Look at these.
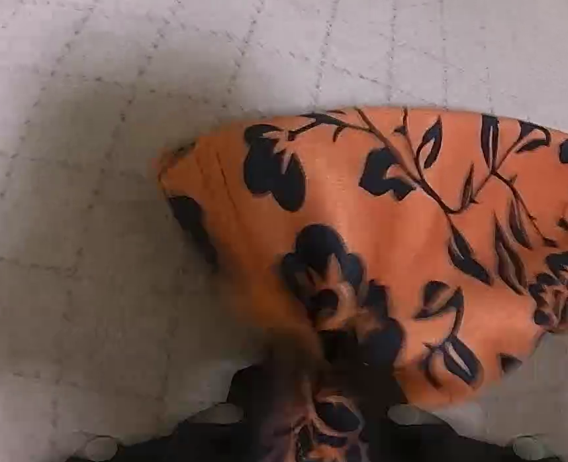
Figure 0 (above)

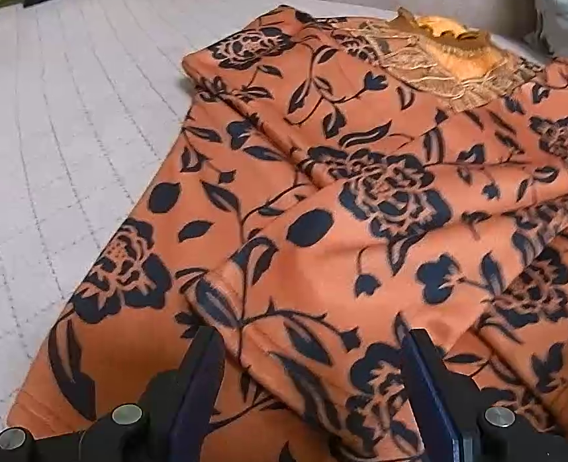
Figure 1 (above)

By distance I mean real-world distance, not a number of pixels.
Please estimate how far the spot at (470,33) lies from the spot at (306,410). 445 mm
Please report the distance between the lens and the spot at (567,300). 203 mm
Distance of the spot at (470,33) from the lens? 403 mm
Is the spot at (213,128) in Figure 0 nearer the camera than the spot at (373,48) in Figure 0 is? yes
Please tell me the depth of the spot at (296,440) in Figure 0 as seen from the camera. 101 mm
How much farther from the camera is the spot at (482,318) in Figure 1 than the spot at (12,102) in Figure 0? 89 mm
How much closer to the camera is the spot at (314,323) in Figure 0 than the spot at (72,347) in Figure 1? 57 mm
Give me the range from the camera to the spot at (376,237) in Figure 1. 231 mm
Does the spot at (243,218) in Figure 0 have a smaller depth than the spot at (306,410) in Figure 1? yes
